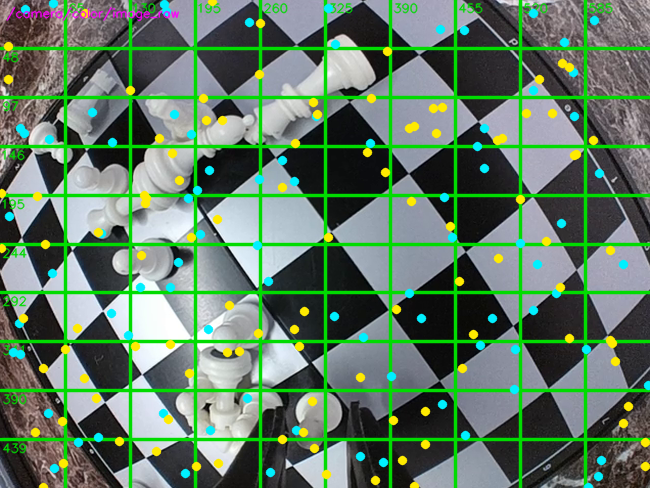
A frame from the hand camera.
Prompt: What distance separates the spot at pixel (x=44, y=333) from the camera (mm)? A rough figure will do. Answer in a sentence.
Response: I'd say 131 mm.

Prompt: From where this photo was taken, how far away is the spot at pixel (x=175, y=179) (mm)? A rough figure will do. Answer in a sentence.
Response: I'd estimate 106 mm.

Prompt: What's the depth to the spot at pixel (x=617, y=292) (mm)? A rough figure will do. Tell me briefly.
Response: 100 mm.

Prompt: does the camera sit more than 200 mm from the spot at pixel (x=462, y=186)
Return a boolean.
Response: false

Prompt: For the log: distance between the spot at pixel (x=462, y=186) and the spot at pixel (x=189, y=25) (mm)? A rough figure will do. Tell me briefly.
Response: Approximately 126 mm.

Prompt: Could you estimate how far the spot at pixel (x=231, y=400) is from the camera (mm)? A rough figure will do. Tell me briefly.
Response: Close to 108 mm.

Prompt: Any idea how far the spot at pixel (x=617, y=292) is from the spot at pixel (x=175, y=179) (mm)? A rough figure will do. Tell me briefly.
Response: approx 165 mm

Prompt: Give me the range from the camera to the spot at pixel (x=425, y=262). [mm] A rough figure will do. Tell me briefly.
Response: Roughly 110 mm.

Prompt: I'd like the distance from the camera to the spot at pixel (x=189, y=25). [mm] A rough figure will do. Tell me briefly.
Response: Roughly 120 mm.

